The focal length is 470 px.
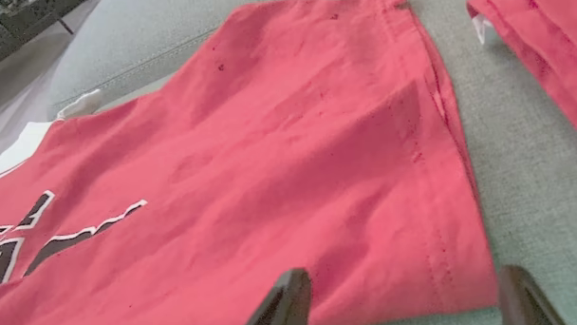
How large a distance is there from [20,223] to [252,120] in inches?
5.52

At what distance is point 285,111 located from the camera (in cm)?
23.4

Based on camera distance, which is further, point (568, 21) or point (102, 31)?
point (102, 31)

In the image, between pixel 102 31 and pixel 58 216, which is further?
pixel 102 31

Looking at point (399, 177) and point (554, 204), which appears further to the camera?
point (399, 177)

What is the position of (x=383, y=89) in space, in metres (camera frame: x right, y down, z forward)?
(0.042, -0.032, 0.212)

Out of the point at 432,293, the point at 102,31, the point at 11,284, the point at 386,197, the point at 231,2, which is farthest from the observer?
the point at 102,31

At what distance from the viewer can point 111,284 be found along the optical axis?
20.6cm

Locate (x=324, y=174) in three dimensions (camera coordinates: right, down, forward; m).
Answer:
(0.013, 0.004, 0.177)

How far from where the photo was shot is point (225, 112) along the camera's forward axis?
27.3cm

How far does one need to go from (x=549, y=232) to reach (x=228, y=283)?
0.364ft

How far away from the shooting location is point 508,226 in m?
0.14

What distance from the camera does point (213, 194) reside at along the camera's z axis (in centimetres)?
20.2

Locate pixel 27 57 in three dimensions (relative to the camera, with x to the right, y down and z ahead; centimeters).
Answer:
(-117.3, -46.2, 255.1)

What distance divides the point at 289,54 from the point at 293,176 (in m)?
0.11

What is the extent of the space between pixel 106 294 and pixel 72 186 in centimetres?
10.0

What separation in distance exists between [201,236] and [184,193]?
0.03 m

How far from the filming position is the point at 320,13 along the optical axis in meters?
0.28

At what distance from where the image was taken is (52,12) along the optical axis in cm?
274.2

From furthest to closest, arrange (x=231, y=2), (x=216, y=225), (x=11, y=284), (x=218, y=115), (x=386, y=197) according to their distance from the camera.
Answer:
1. (x=231, y=2)
2. (x=218, y=115)
3. (x=11, y=284)
4. (x=216, y=225)
5. (x=386, y=197)

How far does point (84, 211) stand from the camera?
0.27 m

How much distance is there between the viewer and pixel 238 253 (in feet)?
0.59

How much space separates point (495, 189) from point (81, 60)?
2.053 feet
